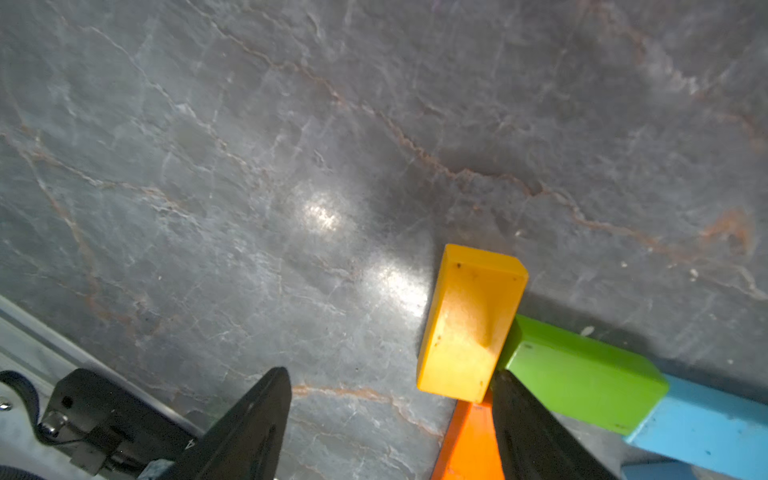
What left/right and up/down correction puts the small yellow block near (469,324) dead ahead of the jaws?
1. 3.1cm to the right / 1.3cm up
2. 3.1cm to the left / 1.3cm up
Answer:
1
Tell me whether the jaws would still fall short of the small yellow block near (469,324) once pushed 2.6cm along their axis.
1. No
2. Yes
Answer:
1
